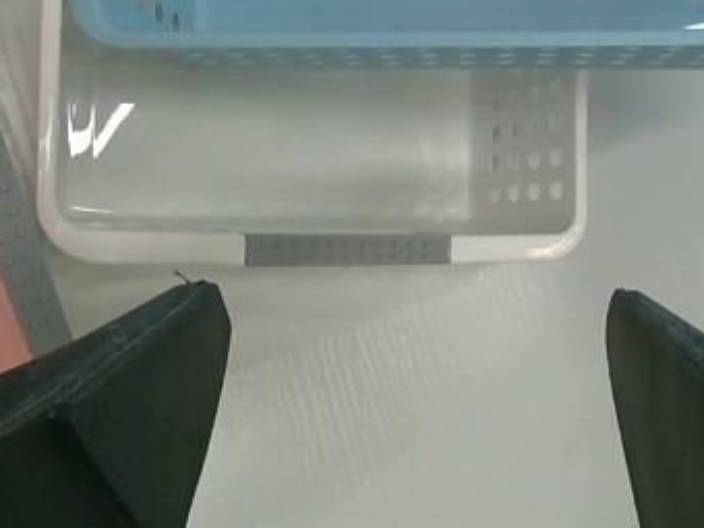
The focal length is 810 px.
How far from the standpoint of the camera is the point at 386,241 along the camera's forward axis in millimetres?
303

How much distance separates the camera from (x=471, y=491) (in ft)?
1.349

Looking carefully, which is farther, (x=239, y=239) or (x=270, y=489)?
(x=270, y=489)

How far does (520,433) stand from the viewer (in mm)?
421

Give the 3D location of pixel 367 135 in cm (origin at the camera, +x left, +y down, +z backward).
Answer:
(-0.8, -6.1, -38.4)

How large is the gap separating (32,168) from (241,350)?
4.49 inches

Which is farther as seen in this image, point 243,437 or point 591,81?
point 591,81

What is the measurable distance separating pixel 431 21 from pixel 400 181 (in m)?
0.095

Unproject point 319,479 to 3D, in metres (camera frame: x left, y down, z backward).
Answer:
(0.014, 0.098, -0.382)

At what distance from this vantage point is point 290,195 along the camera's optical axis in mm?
372

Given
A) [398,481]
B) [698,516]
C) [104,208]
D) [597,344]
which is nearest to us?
[698,516]

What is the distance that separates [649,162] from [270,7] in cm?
24.0

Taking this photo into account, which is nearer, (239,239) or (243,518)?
(239,239)

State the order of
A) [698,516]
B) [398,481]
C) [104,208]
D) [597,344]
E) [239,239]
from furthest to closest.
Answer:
[597,344] > [398,481] > [104,208] > [239,239] > [698,516]

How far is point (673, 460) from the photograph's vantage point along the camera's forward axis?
0.102m

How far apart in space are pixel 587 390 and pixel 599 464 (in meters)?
0.042

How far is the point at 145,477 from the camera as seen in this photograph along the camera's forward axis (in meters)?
0.116

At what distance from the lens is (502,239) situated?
32.2cm

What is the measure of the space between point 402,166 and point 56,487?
313 millimetres

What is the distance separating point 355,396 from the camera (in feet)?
1.269

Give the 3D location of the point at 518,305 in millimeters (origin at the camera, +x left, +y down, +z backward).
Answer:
(-87, 21, -418)

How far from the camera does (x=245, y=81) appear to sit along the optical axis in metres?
0.362

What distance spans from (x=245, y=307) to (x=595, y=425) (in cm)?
20.5
